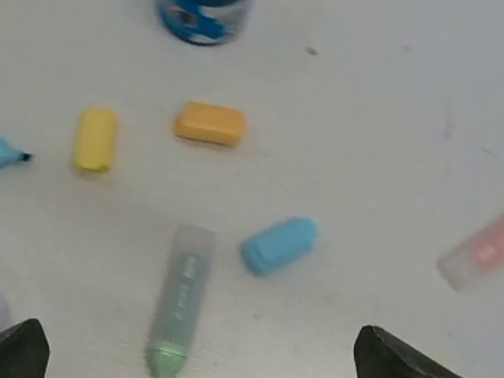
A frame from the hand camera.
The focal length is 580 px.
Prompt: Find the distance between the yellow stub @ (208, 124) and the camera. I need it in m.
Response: The camera is 0.368 meters from the yellow stub @ (208, 124).

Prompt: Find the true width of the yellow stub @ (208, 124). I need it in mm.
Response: Best guess: 24 millimeters.

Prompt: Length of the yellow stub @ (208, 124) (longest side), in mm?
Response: Best guess, 44 millimeters.

